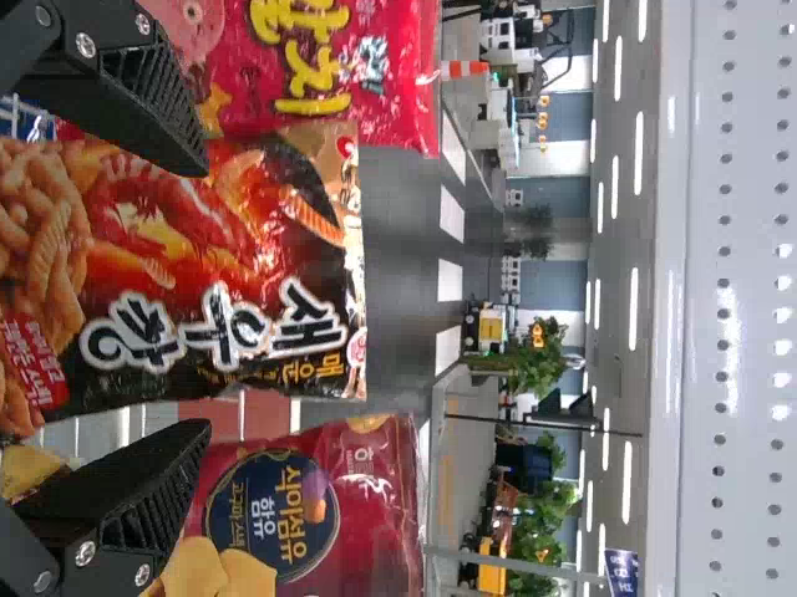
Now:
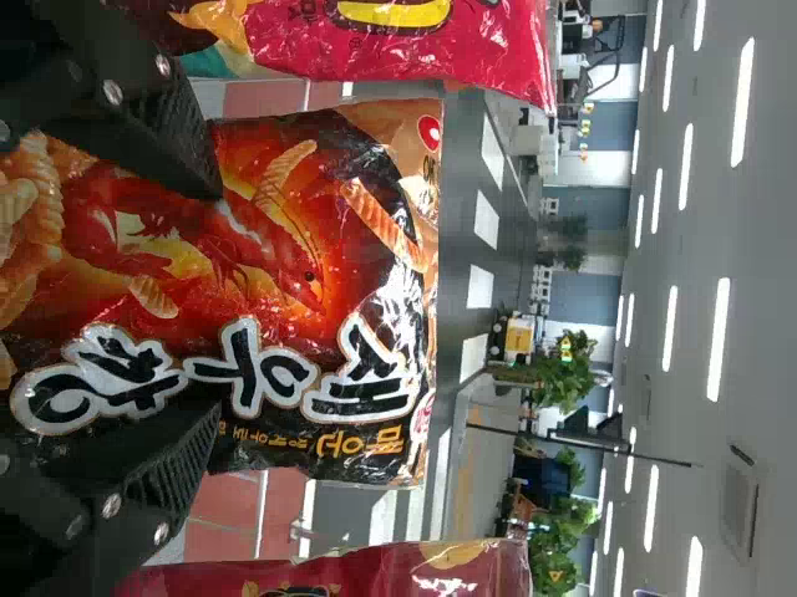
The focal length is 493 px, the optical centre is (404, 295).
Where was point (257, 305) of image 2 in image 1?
[224, 274]
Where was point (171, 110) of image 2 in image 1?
moved
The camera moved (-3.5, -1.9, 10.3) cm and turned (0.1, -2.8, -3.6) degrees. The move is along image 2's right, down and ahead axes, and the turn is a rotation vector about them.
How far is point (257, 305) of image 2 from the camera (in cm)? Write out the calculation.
In image 1: (224, 274)
Lens distortion: small
With the camera's turn undone = (224, 274) rotated by (-0.1, 2.8, 3.6) degrees = (252, 265)
Disparity in y = 265 - 305 = -40 px
Pixels from centre = 265 - 295 = -30 px
Depth = (focal length · move down - pixels from centre · move ahead) / disparity = (493 · (-1.9) - (-30) · 10.3) / (-40) = (-936.7 - (-309)) / (-40) = -627.7 / (-40) = 15.7 cm
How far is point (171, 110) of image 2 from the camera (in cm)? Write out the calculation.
In image 1: it moved, so can't triangulate
Depth by eye ≈ 12.4 cm
